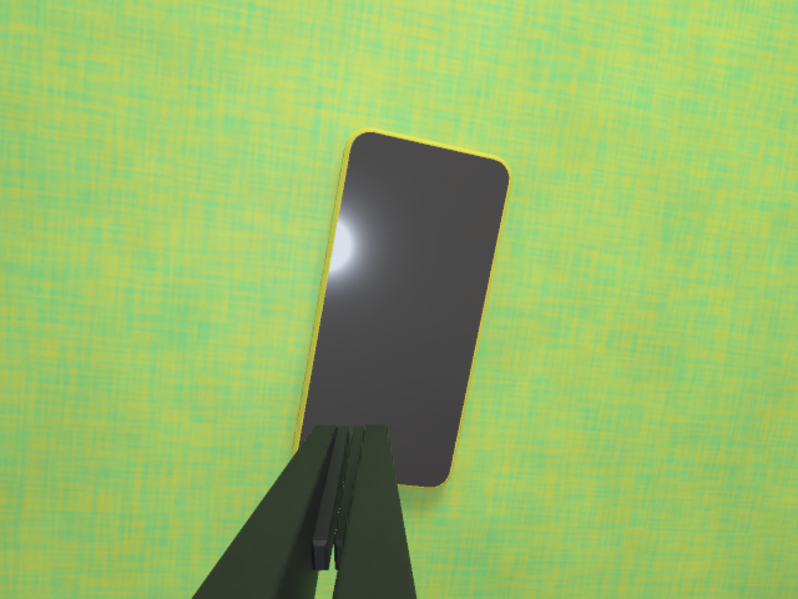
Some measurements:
Distance of the phone from the gripper fingertips? Roughly is fine.
11 centimeters.

How far do I need to slide sideways to line up with the spot at x=448, y=570? Roughly is fine.
Right 3 centimeters.

How far do I need to slide sideways to line up with the spot at x=738, y=512? Roughly is fine.
Right 18 centimeters.

My fingers need to get to the spot at x=378, y=127. Left or right, up or down, forward or back, by how much each? Roughly is fine.
Right 0 centimeters, up 7 centimeters, forward 13 centimeters.

Depth estimate for the spot at x=738, y=512, please. Roughly is fine.
27 centimeters.

